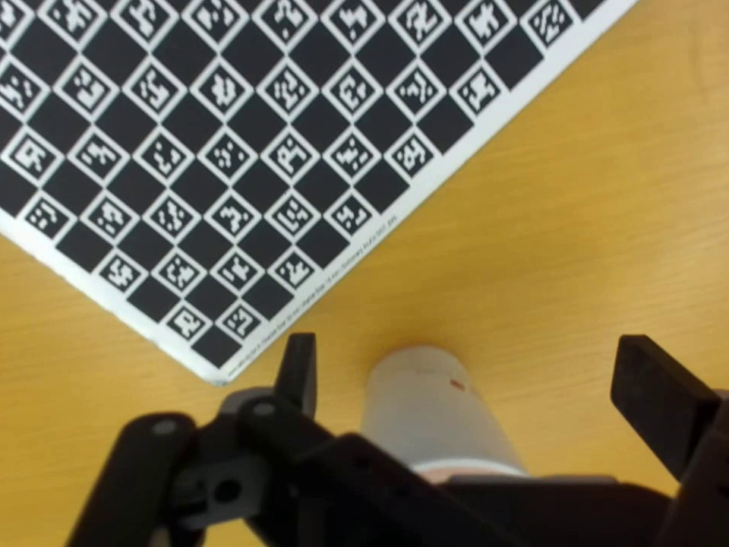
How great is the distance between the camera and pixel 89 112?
0.24m

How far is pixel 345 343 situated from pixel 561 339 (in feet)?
0.39

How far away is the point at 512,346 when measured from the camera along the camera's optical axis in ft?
1.01

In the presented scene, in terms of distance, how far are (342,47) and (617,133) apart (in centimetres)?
13.6

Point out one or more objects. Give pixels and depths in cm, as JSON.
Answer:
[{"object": "checkered board", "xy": [230, 152], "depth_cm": 25.1}]

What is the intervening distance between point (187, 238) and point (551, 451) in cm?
24.3

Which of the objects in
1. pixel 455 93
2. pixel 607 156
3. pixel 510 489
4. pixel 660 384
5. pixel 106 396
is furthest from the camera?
pixel 106 396

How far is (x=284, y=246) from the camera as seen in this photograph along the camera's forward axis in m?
0.27

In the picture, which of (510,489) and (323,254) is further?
(323,254)

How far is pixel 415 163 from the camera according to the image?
0.854ft

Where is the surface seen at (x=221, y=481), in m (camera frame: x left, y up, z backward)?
(0.029, -0.042, -0.112)

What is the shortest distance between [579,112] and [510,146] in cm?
3.4

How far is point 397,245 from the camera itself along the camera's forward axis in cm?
28.3

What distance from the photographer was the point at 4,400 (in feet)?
1.02

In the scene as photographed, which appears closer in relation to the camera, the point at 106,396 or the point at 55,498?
the point at 106,396

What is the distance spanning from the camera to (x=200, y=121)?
0.804 feet

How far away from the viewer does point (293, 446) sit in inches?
3.94

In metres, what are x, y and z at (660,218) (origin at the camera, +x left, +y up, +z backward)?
(-0.149, 0.028, -0.282)
